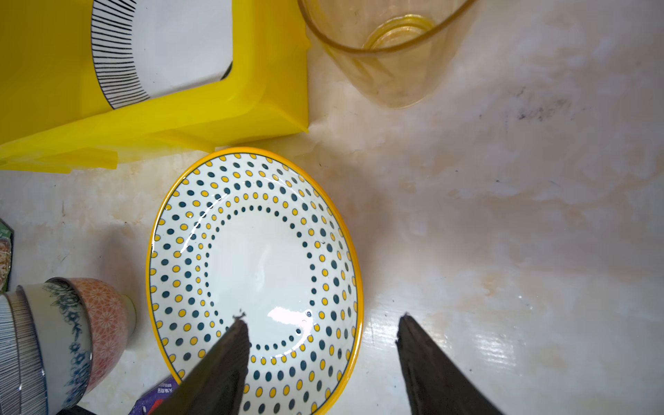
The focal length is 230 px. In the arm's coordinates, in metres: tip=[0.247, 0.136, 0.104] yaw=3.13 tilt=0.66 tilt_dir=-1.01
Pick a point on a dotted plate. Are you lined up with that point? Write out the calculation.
Dotted plate: pixel (251, 273)
Spot straight below the gripper: (355, 287)
Gap right in the picture ≈ -0.107 m
Gap up in the picture ≈ -0.007 m (as if seen from straight overhead; perspective puts the point's pixel above the landing spot)
Picture right, in the arm's axes = (cos(yaw), sin(yaw)) = (cos(3.13), sin(3.13)) = (-1.000, 0.012)
Picture up, in the arm's axes = (-sin(yaw), cos(yaw)) = (-0.012, -1.000)
Move = gap right × picture right + gap up × picture up = -0.107 × (-1.000, 0.012) + (-0.007) × (-0.012, -1.000) = (0.107, 0.006) m
Goal = tip + move = (0.247, 0.136) + (0.107, 0.006) = (0.354, 0.142) m
Length of the move = √(0.107² + 0.006²) = 0.107 m
Lined up (within 0.02 m)? 0.107 ≥ 0.02, so no
